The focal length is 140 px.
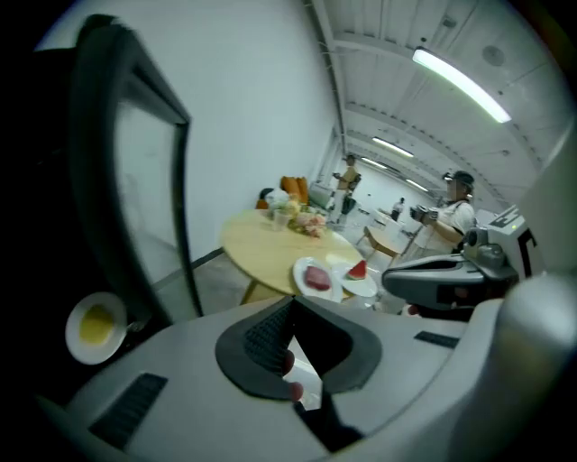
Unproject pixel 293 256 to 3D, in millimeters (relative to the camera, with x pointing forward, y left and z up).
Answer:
(400, -9, -84)

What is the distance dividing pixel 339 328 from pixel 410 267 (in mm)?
119

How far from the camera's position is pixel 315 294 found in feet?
0.899

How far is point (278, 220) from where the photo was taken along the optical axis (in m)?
0.518

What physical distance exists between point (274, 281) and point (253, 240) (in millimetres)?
169

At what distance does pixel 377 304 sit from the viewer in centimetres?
115.3

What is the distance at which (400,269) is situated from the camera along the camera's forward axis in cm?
12.2

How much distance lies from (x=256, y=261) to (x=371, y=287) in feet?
1.139

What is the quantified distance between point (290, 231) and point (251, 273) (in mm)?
303

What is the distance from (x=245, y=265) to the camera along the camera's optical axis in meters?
0.303

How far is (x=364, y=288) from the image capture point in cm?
34.7

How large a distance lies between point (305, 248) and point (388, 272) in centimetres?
34.4

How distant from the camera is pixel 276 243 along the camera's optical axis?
1.450 feet

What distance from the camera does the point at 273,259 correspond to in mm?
360

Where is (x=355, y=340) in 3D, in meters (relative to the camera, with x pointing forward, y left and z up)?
(0.045, -0.028, -0.048)

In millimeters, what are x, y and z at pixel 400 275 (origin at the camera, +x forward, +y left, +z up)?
(113, -113, -48)

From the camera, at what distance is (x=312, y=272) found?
1.059ft
